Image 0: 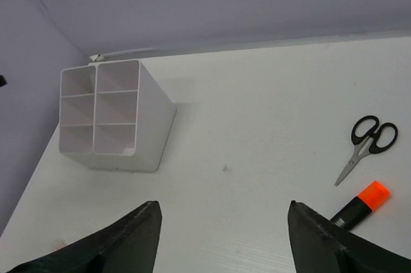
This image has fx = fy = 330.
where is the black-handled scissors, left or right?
right
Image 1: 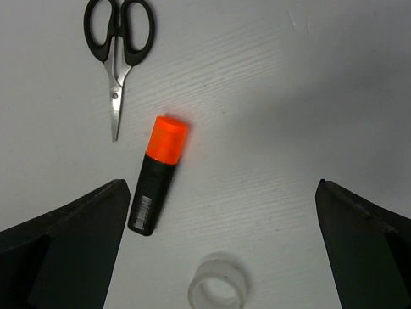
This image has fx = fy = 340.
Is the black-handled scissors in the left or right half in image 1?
left
